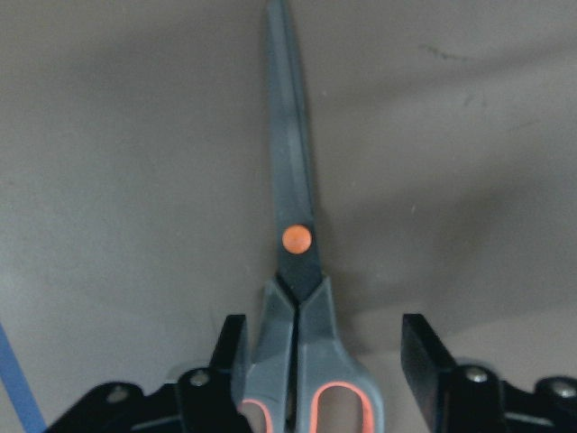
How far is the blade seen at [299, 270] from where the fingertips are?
Right now, the blade seen at [299, 270] is 0.040m from the gripper tips.
